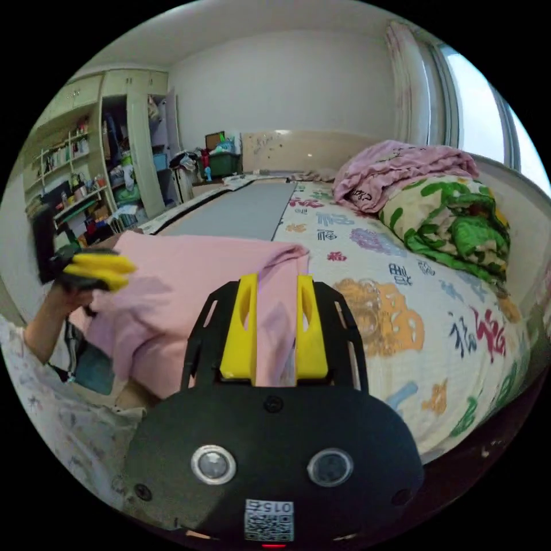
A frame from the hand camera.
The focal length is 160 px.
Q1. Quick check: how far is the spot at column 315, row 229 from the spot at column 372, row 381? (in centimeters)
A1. 46.8 cm.

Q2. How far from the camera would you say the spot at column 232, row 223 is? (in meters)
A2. 0.583 m.

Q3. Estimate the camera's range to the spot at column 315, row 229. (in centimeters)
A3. 52.4 cm.

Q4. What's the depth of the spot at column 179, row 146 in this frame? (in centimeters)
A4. 205.2 cm.

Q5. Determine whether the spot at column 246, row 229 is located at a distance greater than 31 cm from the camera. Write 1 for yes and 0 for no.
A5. 1

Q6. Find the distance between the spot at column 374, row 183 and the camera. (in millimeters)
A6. 611 mm.

